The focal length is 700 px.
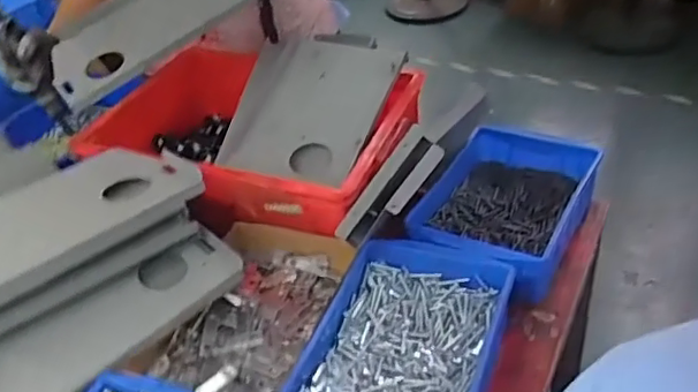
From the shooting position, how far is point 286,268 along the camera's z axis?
859mm

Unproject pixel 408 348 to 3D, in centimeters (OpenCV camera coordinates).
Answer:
(6.1, 15.8, 72.4)

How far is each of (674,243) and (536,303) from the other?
4.372 ft

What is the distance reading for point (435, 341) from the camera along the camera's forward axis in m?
0.740

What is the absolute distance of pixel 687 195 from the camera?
79.44 inches

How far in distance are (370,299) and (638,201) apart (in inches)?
57.75

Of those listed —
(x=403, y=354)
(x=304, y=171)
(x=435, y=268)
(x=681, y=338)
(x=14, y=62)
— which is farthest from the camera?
(x=14, y=62)

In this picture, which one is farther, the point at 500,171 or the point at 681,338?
the point at 500,171

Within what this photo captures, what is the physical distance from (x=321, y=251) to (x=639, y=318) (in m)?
1.210

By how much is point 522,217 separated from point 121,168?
1.648 ft

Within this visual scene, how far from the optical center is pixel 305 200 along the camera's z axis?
0.807 metres

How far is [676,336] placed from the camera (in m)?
0.274

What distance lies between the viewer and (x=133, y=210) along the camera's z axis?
0.791 m

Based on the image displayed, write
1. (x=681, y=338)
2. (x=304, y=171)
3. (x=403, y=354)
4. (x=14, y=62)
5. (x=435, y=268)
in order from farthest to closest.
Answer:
(x=14, y=62) > (x=304, y=171) > (x=435, y=268) > (x=403, y=354) > (x=681, y=338)

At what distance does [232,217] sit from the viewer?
0.887m

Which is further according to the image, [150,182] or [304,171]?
[304,171]

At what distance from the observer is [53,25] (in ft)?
3.936

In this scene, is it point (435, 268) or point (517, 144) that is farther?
point (517, 144)

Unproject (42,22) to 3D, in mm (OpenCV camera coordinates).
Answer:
(-571, -323, 1300)

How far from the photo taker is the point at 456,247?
2.608 ft

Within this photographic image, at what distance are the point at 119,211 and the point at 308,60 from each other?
333mm

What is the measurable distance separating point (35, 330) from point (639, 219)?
67.30 inches

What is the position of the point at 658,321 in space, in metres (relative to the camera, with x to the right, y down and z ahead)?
(0.779, 0.315, 1.761)
